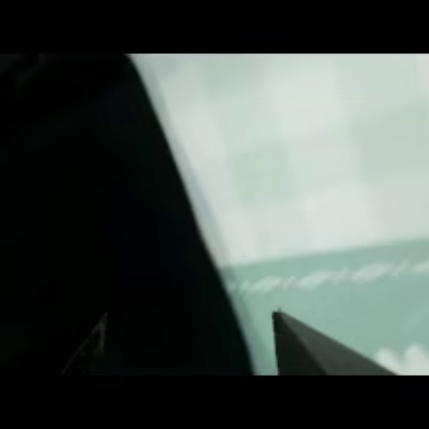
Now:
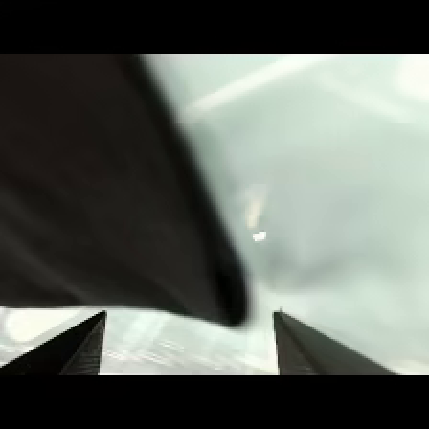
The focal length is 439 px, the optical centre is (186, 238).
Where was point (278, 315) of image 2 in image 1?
on the gripper
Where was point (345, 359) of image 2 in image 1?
on the gripper
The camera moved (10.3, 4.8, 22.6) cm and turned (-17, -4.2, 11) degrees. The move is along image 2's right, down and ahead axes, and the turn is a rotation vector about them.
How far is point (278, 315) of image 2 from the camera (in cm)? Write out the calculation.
Same point in image 1: it moves with the camera, so can't triangulate
Depth ≈ 19.1 cm
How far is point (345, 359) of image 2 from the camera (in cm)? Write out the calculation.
Same point in image 1: it moves with the camera, so can't triangulate
Depth ≈ 14.2 cm
